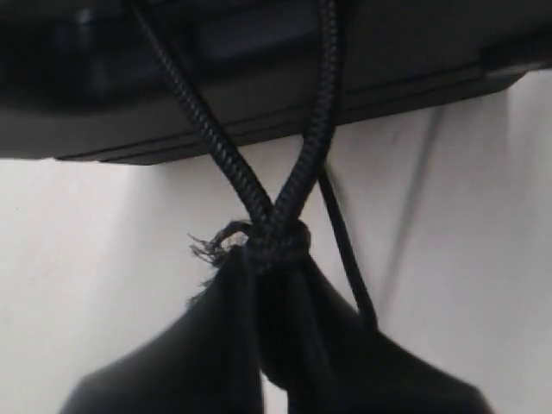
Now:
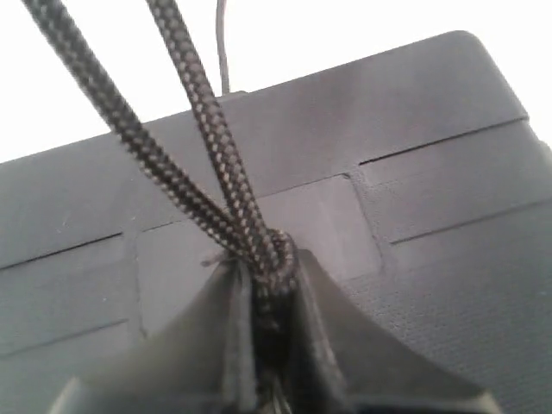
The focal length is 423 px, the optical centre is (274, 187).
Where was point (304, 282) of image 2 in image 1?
on the gripper
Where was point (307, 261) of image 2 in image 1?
on the gripper
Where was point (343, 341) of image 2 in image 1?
on the gripper
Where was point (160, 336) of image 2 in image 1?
on the gripper
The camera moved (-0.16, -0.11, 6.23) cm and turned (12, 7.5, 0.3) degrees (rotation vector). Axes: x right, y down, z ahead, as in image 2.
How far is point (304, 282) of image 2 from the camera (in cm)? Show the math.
Same point in image 1: it moves with the camera, so can't triangulate
Depth by eye ≈ 9.5 cm
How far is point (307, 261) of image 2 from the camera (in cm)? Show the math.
Same point in image 1: it moves with the camera, so can't triangulate
Depth by eye ≈ 10.7 cm
